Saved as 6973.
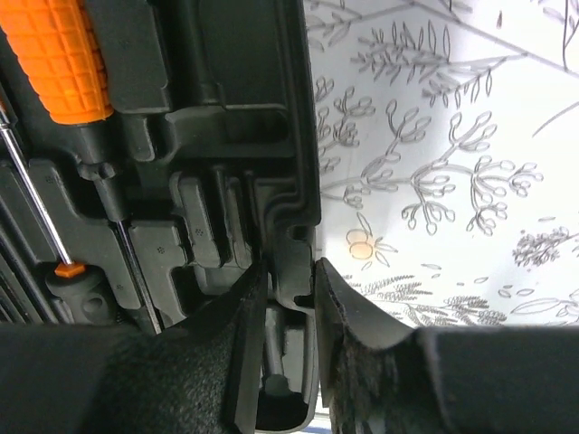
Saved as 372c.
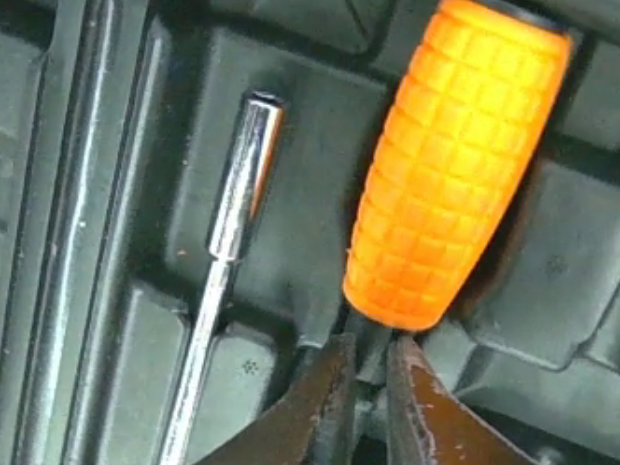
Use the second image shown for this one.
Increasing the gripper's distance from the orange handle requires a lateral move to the left.
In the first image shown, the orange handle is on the left.
